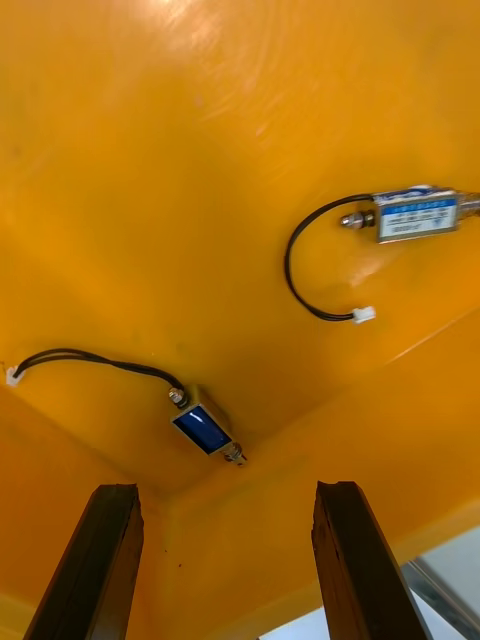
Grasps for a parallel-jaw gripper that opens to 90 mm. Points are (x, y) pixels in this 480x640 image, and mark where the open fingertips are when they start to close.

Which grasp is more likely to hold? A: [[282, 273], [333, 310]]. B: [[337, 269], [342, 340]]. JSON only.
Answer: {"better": "B", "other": "finger_hits_object"}

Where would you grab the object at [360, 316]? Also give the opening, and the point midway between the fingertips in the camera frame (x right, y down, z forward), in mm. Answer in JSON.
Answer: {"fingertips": [[336, 276], [336, 337]], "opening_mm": 28, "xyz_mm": [42, -1, 157]}

